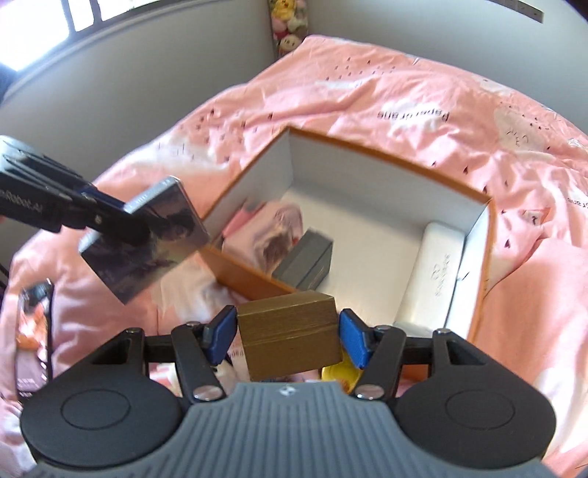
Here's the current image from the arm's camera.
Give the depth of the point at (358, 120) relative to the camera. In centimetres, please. 56.4 centimeters
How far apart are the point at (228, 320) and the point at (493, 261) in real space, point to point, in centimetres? 37.1 centimeters
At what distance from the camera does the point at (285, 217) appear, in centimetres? 33.1 centimeters
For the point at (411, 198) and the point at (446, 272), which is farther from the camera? the point at (411, 198)
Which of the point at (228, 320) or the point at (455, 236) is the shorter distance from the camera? the point at (228, 320)
